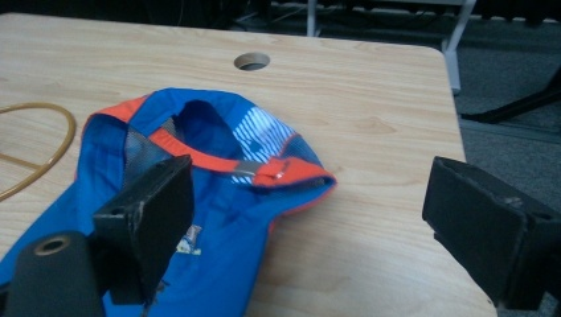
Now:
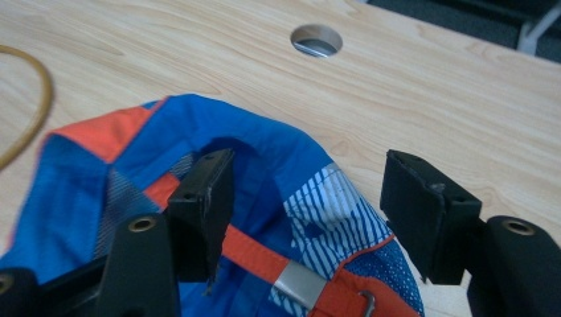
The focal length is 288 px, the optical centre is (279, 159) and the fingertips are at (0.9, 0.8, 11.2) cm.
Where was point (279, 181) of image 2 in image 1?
[229, 121]
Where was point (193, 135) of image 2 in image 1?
[173, 107]
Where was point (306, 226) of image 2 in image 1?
[249, 143]
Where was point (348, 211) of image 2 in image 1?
[269, 125]
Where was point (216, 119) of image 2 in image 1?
[186, 96]
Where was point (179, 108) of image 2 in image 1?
[163, 94]
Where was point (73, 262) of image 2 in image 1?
[112, 185]
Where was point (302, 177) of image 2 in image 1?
[241, 116]
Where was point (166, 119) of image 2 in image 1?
[155, 99]
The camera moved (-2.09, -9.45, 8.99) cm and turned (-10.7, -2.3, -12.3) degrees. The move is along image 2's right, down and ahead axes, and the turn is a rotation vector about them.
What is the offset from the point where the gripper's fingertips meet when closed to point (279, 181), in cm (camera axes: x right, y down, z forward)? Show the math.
Match in image 1: (229, 121)
Lens distortion: small
Corrected for the turn = (229, 121) rotated by (10.7, 2.3, 12.3) degrees = (254, 56)
Parallax in y = 56 - 181 = -125 px
Pixels from centre = 56 - 159 = -103 px
Depth = (focal length * move down - pixels from centre * move ahead) / parallax = (288 * (-9.45) - (-103) * 8.99) / (-125) = (-2721.6 - (-925.97)) / (-125) = -1795.63 / (-125) = 14.4 cm
Right of the camera = (x - centre x) * depth / focal length = (279 - 279) * 14.4 / 288 = 0.0 cm
Down from the camera = (y - centre y) * depth / focal length = (181 - 159) * 14.4 / 288 = 1.1 cm
From the fingertips = (right, down, depth) - fingertips = (0.0, 1.1, 14.4) - (0.9, 0.8, 11.2) = (-0.9, 0.3, 3.2) cm
If I closed now, would that point be between the fingertips? no
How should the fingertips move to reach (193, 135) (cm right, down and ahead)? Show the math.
Match in image 1: (173, 107)
Lens distortion: small
Corrected for the turn = (173, 107) rotated by (10.7, 2.3, 12.3) degrees = (200, 29)
Parallax in y = 29 - 135 = -106 px
Pixels from centre = 29 - 159 = -130 px
Depth = (focal length * move down - pixels from centre * move ahead) / parallax = (288 * (-9.45) - (-130) * 8.99) / (-106) = (-2721.6 - (-1168.7)) / (-106) = -1552.9 / (-106) = 14.7 cm
Right of the camera = (x - centre x) * depth / focal length = (193 - 279) * 14.7 / 288 = -4.4 cm
Down from the camera = (y - centre y) * depth / focal length = (135 - 159) * 14.7 / 288 = -1.2 cm
From the fingertips = (right, down, depth) - fingertips = (-4.4, -1.2, 14.7) - (0.9, 0.8, 11.2) = (-5.3, -2.0, 3.5) cm
If I closed now, would that point be between the fingertips? no
